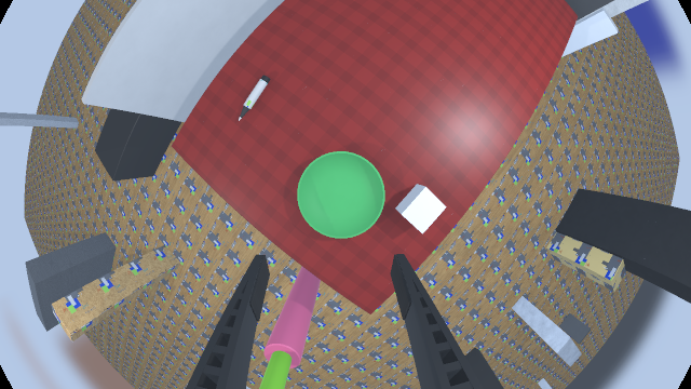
What's the z-distance of the block at (420,208) from the camera?
1) 177 millimeters
2) 256 millimeters
3) 369 millimeters
3)
What's the z-distance of the surface at (254,160) from the camera?
1) 1983 millimeters
2) 191 millimeters
3) 908 millimeters
4) 416 millimeters
4)
What's the z-distance of the marker at (254,95) from the camera?
1) 385 millimeters
2) 183 millimeters
1)
What's the z-distance of the surface at (191,21) from the camera?
1) 358 millimeters
2) 235 millimeters
3) 154 millimeters
1)
What's the z-distance of the bowl at (340,195) from the camera?
1) 101 millimeters
2) 206 millimeters
3) 417 millimeters
3)
